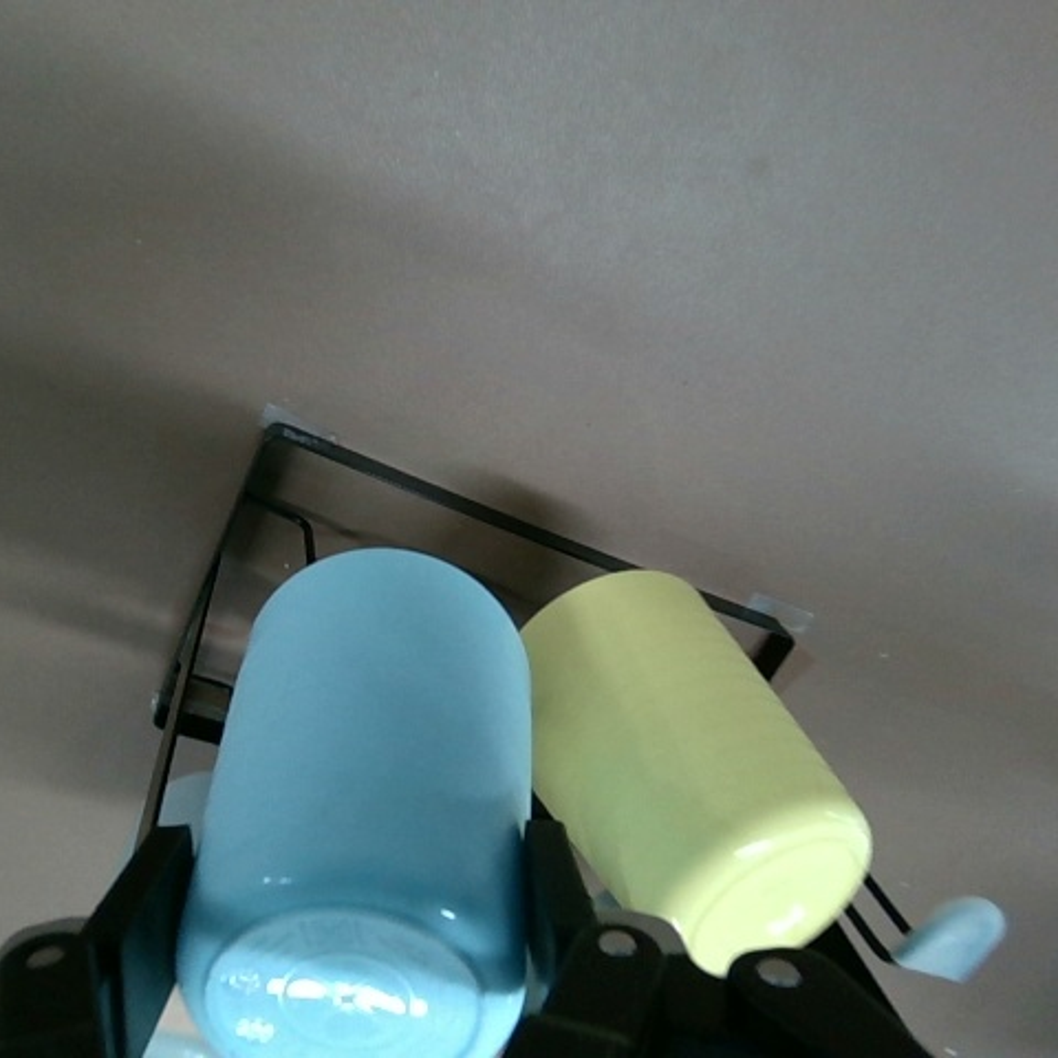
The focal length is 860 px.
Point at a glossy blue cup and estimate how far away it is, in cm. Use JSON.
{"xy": [362, 814], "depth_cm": 13.1}
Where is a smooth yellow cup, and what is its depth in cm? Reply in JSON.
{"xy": [697, 761], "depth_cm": 20.5}
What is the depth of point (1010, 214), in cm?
29.3
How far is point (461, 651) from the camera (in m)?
0.17
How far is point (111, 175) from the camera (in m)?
0.26
